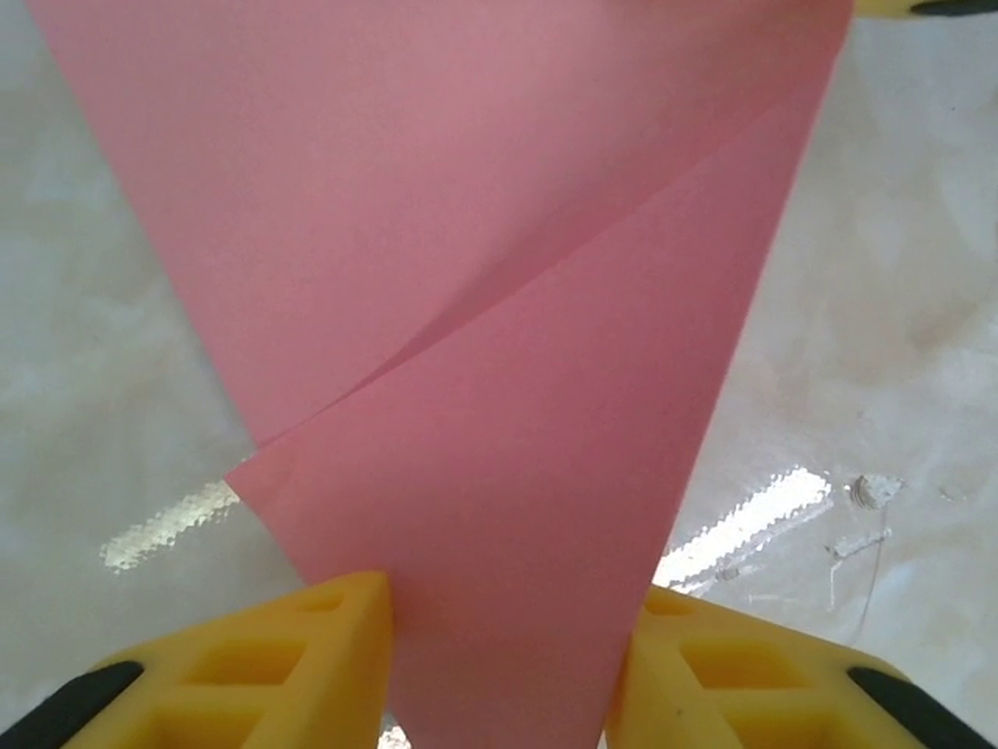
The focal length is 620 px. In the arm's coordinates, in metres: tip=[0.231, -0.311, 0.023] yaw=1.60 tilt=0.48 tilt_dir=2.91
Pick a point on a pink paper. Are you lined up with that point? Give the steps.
Pink paper: at (348, 172)
Where the gripper would land: (494, 603)
Offset right in the image ≈ -0.023 m
Offset up in the image ≈ 0.068 m
Image right, in the arm's axes = (cos(yaw), sin(yaw)) = (cos(1.60), sin(1.60)) = (-0.029, 1.000)
Image up, in the arm's axes = (-sin(yaw), cos(yaw)) = (-1.000, -0.029)
Move = offset right × image right + offset up × image up = -0.023 × (-0.029, 1.000) + 0.068 × (-1.000, -0.029) = (-0.067, -0.025) m
Goal = tip + move = (0.231, -0.311) + (-0.067, -0.025) = (0.164, -0.336) m
Length of the move = √((-0.067)² + (-0.025)²) = 0.072 m
Lined up (within 0.02 m)? 0.072 ≥ 0.02, so no
